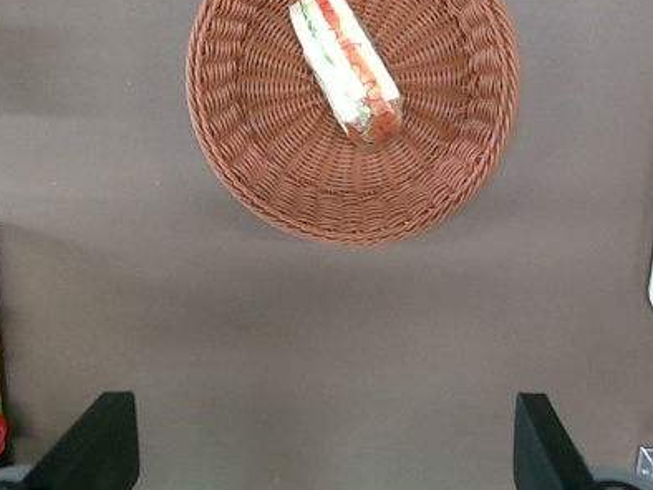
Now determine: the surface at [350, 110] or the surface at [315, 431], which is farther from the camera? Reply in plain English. Given the surface at [350, 110] and the surface at [315, 431], the farther one from the lens is the surface at [315, 431].
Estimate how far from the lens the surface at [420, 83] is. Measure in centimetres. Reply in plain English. The distance from the camera to the surface at [420, 83] comes out to 59.2 centimetres.
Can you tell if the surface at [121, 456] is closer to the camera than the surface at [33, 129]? Yes.
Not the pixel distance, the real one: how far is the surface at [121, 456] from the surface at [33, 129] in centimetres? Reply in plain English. Between the surface at [121, 456] and the surface at [33, 129], the distance is 58.1 centimetres.
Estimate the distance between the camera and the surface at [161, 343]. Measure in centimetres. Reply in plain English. The range from the camera to the surface at [161, 343] is 70.9 centimetres.
